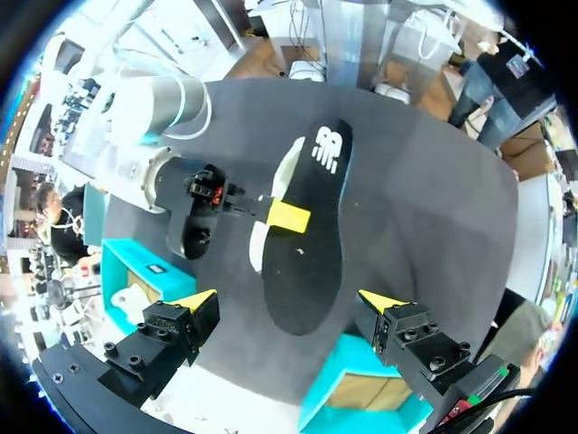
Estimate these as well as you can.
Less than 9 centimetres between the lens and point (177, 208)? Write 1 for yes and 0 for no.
0
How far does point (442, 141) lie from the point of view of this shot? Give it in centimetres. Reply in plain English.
Estimated at 37.0 centimetres.
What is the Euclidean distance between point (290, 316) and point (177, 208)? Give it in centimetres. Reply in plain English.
Approximately 17.2 centimetres.
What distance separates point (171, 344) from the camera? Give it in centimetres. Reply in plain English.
Maybe 5.2 centimetres.
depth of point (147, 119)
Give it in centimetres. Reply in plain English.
I'd say 18.6 centimetres.
